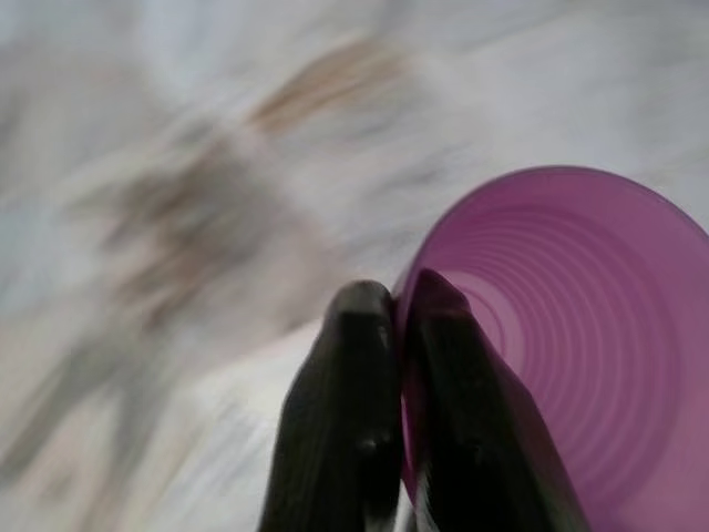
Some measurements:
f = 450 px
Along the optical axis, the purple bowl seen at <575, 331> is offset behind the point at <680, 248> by 2.4 cm.
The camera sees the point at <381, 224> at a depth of 79.3 cm.
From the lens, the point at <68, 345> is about 79.8 cm away.
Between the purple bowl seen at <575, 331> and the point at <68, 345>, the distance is 89.9 cm.
